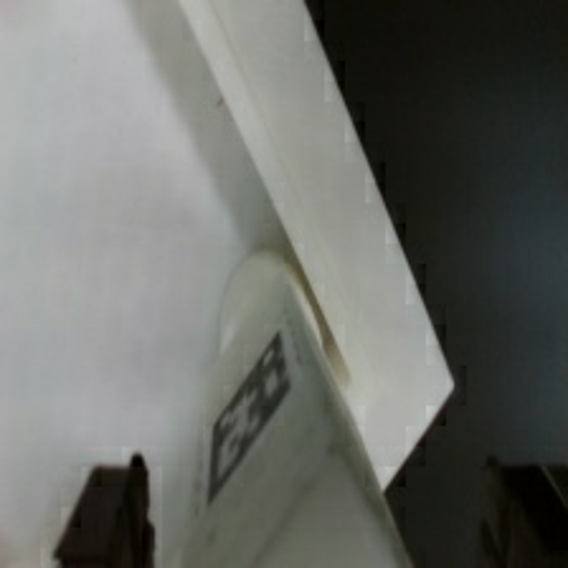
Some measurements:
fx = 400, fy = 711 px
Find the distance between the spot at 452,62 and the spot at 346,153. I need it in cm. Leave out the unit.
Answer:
5.8
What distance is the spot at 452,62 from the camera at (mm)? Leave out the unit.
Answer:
147
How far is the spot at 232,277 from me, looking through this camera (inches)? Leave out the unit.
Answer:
5.7
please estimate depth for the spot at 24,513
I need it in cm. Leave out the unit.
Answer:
14.9
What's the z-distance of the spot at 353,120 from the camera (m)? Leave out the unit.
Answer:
0.145
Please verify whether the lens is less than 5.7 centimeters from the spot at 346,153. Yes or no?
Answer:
no
